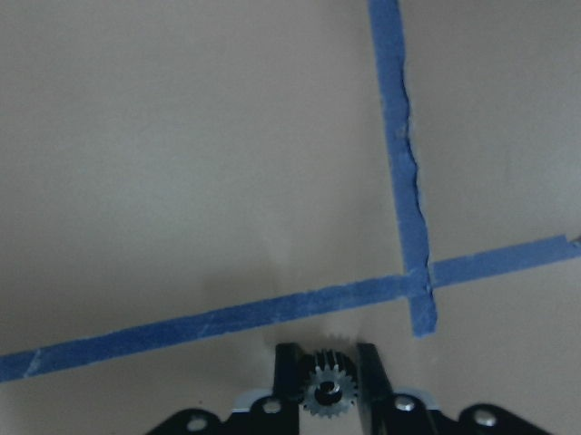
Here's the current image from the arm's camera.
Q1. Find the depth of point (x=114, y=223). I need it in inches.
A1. 5.5 inches, roughly.

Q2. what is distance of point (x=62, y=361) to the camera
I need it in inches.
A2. Point (x=62, y=361) sits about 5.9 inches away.

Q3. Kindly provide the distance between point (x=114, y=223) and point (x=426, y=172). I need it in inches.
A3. 4.2 inches

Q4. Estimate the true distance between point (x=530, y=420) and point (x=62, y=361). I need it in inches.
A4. Somewhere around 7.1 inches.

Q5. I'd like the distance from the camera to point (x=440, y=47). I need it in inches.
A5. Depth: 5.3 inches.

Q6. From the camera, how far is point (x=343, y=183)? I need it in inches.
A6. Estimated at 5.6 inches.

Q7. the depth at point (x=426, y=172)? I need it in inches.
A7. About 5.6 inches.

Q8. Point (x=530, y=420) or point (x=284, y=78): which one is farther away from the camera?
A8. Point (x=530, y=420) is the farther one.

